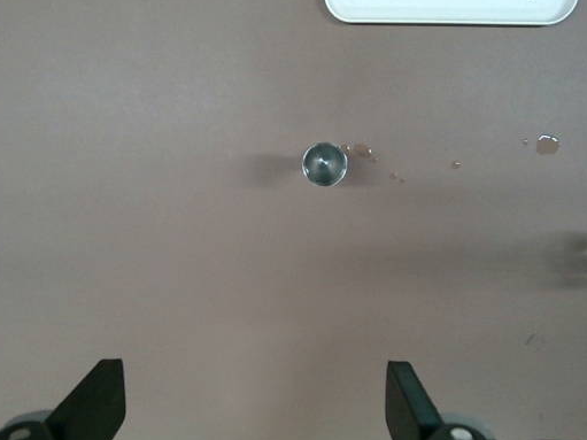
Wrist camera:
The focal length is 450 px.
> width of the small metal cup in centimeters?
The real-world width of the small metal cup is close to 4.8 cm.
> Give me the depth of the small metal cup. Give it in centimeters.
The range from the camera to the small metal cup is 48.2 cm.
